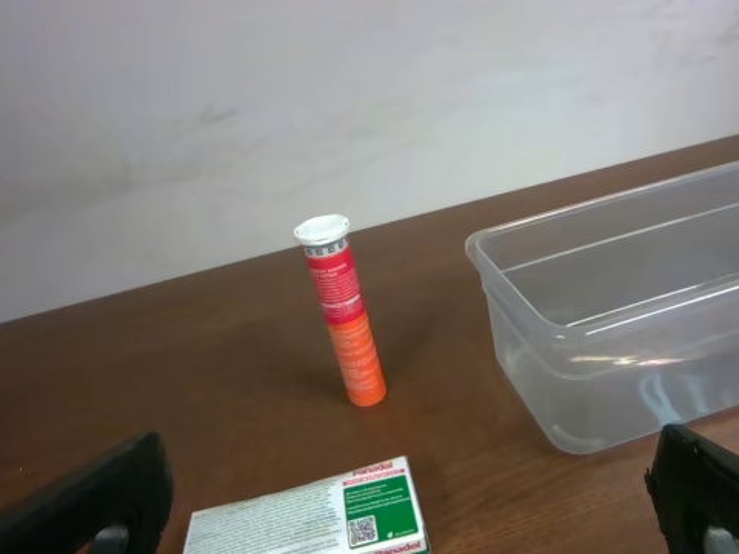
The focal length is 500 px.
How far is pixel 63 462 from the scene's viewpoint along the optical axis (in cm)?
38.6

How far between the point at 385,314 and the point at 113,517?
38.2 centimetres

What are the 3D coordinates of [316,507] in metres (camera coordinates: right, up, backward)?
(-0.027, -0.118, -0.260)

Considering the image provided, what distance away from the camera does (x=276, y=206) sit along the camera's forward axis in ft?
2.05

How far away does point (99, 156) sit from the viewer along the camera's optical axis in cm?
57.1

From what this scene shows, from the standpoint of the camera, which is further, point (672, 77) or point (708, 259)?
point (672, 77)

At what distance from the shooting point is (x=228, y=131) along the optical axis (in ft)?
1.90

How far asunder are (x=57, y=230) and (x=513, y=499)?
573 mm

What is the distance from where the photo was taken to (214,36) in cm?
53.6

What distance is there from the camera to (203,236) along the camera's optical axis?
0.63 metres

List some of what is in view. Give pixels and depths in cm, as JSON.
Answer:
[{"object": "pale wall", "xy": [382, 93], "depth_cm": 58.2}]

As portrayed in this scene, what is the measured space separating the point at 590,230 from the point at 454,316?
0.14 m

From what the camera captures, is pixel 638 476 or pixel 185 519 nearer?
pixel 638 476

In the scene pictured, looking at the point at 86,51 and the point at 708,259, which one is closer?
the point at 708,259

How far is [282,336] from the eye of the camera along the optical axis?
0.47 metres

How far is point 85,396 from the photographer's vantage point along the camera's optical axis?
457 mm

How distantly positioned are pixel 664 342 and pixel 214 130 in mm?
506

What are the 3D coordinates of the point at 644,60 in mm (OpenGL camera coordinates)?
(351, 277, -604)
